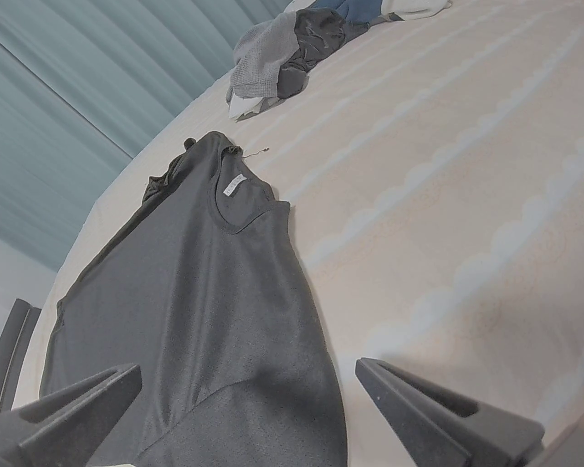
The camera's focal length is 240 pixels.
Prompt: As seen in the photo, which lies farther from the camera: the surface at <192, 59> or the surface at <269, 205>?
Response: The surface at <192, 59>.

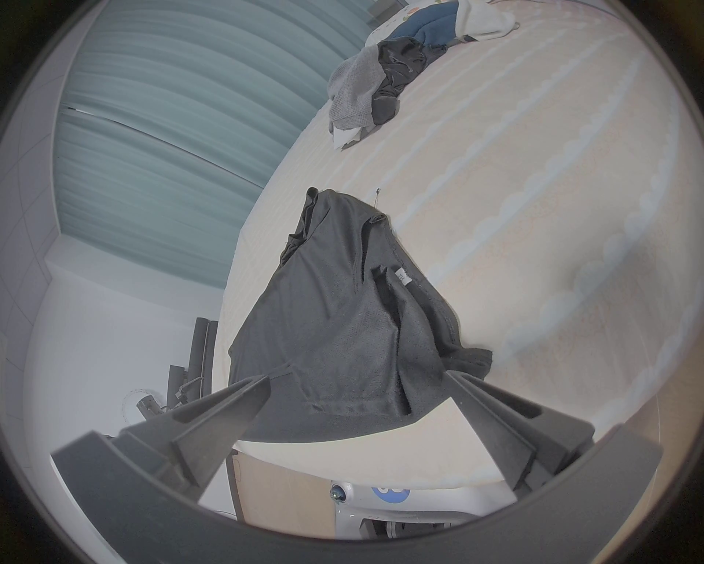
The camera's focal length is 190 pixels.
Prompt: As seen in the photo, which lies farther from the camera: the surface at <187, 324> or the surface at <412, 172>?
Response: The surface at <187, 324>.

